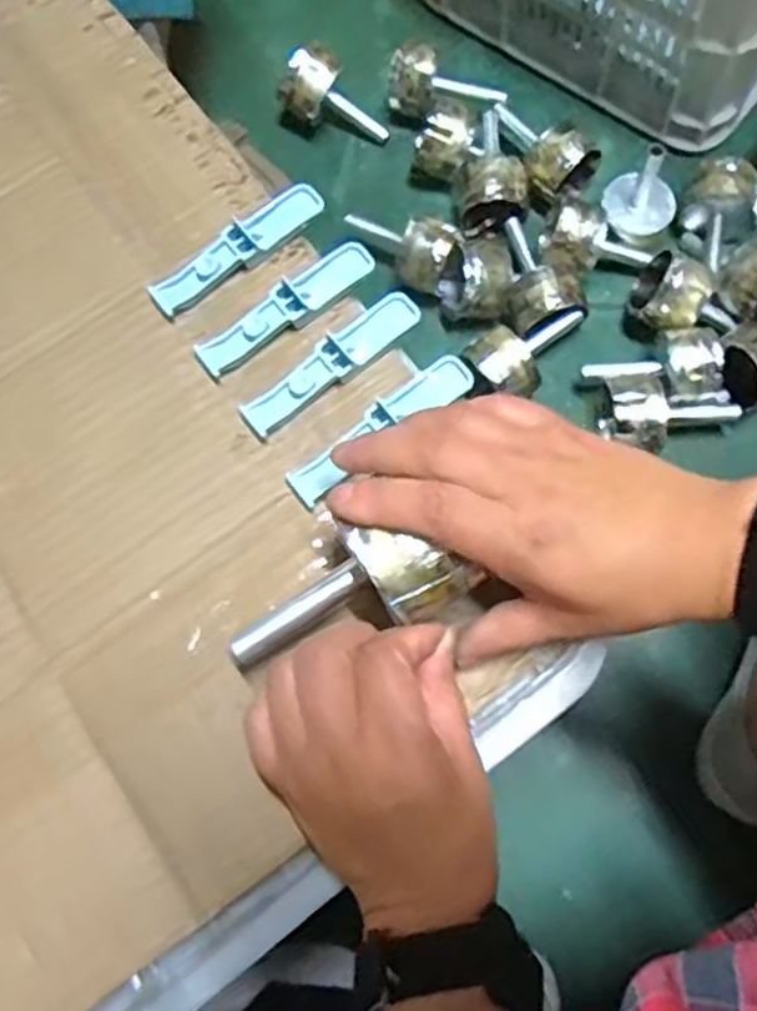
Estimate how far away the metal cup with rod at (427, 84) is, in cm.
77.3
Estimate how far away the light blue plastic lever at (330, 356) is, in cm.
40.6
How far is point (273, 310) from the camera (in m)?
0.410
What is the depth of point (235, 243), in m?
0.420
